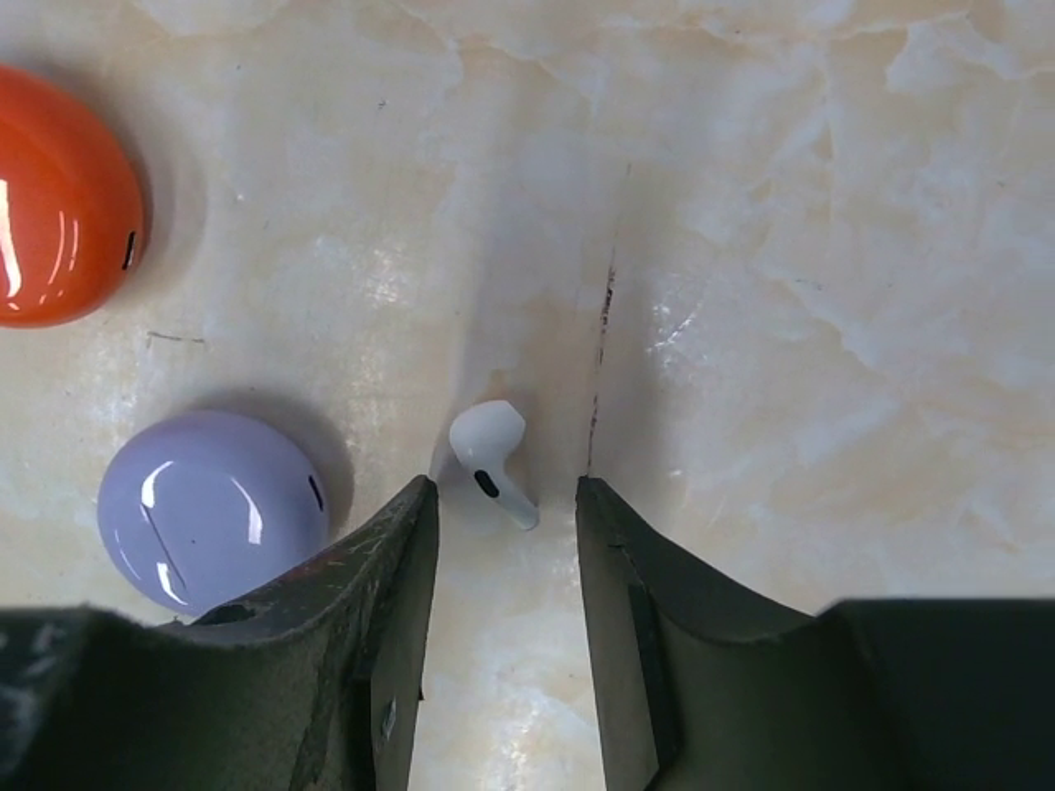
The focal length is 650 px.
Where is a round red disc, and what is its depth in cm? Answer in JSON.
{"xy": [56, 193], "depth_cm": 11.5}
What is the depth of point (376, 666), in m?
0.081
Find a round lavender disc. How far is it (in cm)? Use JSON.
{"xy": [211, 506], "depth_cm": 13.6}
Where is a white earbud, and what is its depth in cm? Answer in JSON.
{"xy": [492, 454], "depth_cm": 14.7}
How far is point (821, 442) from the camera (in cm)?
14.7
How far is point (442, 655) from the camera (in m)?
0.169
